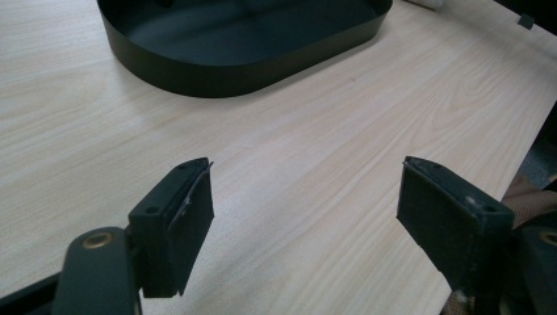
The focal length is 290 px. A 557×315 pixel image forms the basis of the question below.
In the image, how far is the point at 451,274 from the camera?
0.07m

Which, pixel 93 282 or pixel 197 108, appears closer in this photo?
pixel 93 282

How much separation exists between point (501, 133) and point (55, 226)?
1.112ft

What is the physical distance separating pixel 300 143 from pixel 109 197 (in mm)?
120

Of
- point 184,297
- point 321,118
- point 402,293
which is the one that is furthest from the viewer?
point 321,118

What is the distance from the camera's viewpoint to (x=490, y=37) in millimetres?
372

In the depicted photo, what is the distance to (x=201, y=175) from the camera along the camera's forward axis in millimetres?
91

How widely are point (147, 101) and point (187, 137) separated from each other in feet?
0.13

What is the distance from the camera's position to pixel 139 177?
0.16m

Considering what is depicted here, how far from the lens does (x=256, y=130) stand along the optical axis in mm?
198

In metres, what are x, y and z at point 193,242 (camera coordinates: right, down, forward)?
(-0.026, 0.025, 0.086)

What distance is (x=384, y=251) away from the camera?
0.550 feet

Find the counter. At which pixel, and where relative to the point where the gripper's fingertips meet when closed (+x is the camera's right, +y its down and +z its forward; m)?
[315, 150], offset (0.016, -0.013, 0.086)

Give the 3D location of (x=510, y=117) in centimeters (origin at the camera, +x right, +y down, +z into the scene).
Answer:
(22.6, -3.9, 27.6)

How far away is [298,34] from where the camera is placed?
0.27 metres

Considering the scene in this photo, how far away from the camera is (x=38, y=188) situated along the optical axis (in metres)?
0.15

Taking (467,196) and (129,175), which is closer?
(467,196)

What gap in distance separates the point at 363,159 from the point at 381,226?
5.0cm
